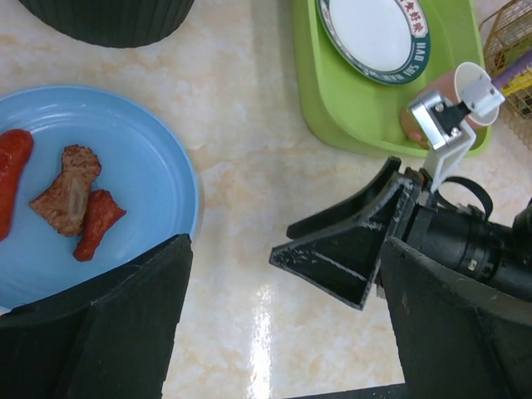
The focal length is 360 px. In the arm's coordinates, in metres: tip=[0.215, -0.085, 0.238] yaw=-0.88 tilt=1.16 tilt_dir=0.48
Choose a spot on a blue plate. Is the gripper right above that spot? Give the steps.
Blue plate: at (18, 270)
Going straight down, the gripper lands at: (181, 271)
Error right in the image ≈ -0.131 m
Error up in the image ≈ -0.003 m
Image right, in the arm's axes = (cos(yaw), sin(yaw)) = (cos(-0.88), sin(-0.88)) = (0.637, -0.771)
Image up, in the arm's axes = (-sin(yaw), cos(yaw)) = (0.771, 0.637)
Move = error right · image right + error up · image up = -0.131 · (0.637, -0.771) + (-0.003) · (0.771, 0.637) = (-0.086, 0.099) m
Goal = tip + move = (0.215, -0.085) + (-0.086, 0.099) = (0.129, 0.014) m
Distance to move = √((-0.086)² + 0.099²) = 0.131 m
Lined up (within 0.02 m)? 0.131 ≥ 0.02, so no
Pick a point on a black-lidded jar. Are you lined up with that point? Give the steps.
Black-lidded jar: at (106, 22)
Going straight down, the gripper lands at: (181, 271)
Error right in the image ≈ -0.092 m
Error up in the image ≈ 0.220 m
Image right, in the arm's axes = (cos(yaw), sin(yaw)) = (cos(-0.88), sin(-0.88)) = (0.637, -0.771)
Image up, in the arm's axes = (-sin(yaw), cos(yaw)) = (0.771, 0.637)
Move = error right · image right + error up · image up = -0.092 · (0.637, -0.771) + 0.220 · (0.771, 0.637) = (0.111, 0.211) m
Goal = tip + move = (0.215, -0.085) + (0.111, 0.211) = (0.326, 0.126) m
Distance to move = √(0.111² + 0.211²) = 0.238 m
Lined up (within 0.02 m)? 0.238 ≥ 0.02, so no
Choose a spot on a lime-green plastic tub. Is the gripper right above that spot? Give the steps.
Lime-green plastic tub: at (351, 105)
Going straight down, the gripper lands at: (181, 271)
Error right in the image ≈ 0.204 m
Error up in the image ≈ 0.222 m
Image right, in the arm's axes = (cos(yaw), sin(yaw)) = (cos(-0.88), sin(-0.88)) = (0.637, -0.771)
Image up, in the arm's axes = (-sin(yaw), cos(yaw)) = (0.771, 0.637)
Move = error right · image right + error up · image up = 0.204 · (0.637, -0.771) + 0.222 · (0.771, 0.637) = (0.301, -0.016) m
Goal = tip + move = (0.215, -0.085) + (0.301, -0.016) = (0.516, -0.101) m
Distance to move = √(0.301² + (-0.016)²) = 0.301 m
Lined up (within 0.02 m)? 0.301 ≥ 0.02, so no
